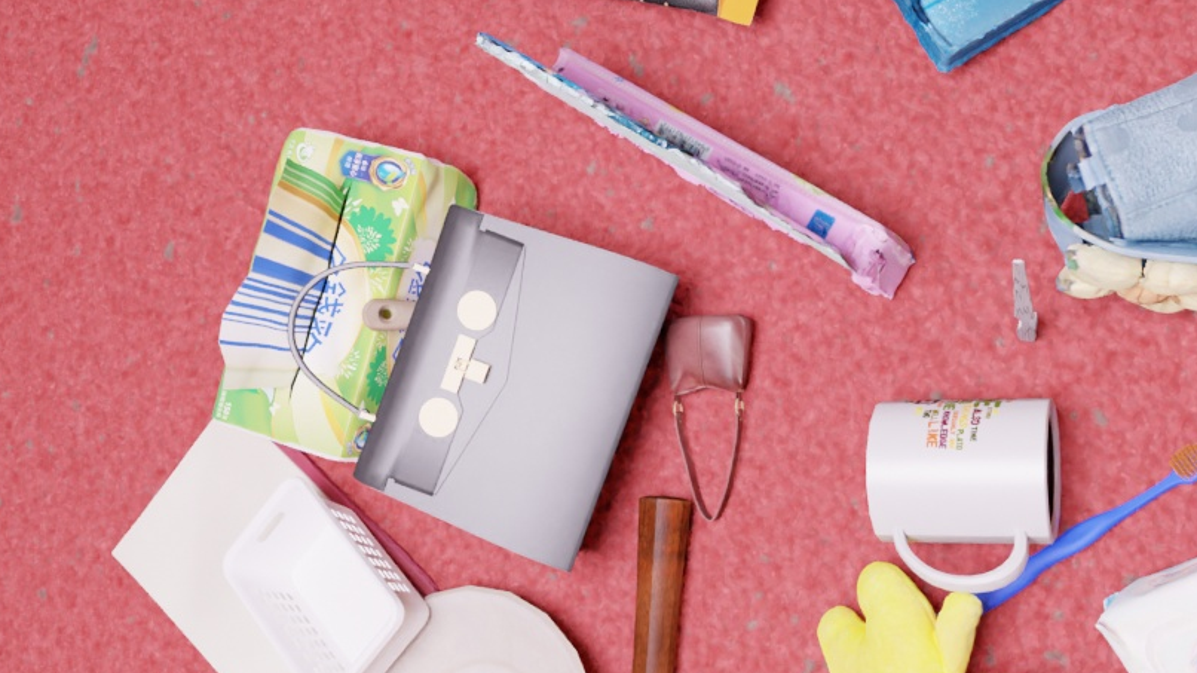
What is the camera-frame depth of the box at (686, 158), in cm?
73.5
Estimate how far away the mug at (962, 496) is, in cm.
70.7
